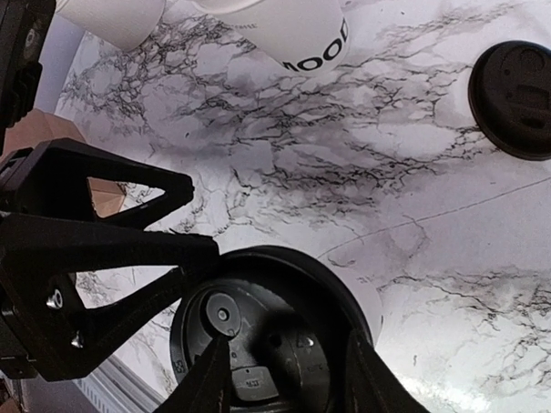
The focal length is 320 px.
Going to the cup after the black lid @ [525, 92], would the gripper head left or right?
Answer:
Left
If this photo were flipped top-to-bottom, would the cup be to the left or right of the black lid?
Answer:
Left
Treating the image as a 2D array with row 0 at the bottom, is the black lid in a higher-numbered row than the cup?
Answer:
No
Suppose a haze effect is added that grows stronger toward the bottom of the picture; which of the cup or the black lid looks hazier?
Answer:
The black lid
